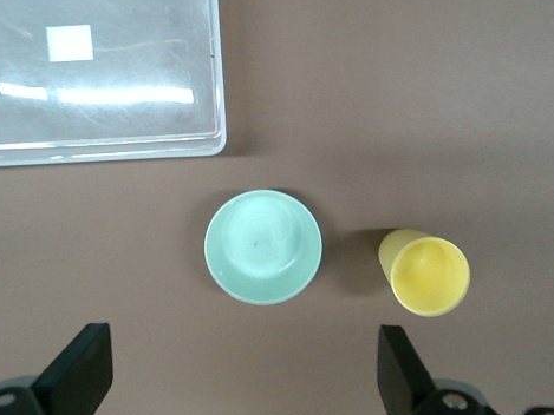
Does a rightward nudge carry the yellow cup at 425,268 toward the centre or away from the centre of the image?
(a) toward the centre
(b) away from the centre
(b)

After a quarter turn to the right, which edge would the box at 54,18 be closer to, the bottom or top?
(a) bottom
(b) top
(b)

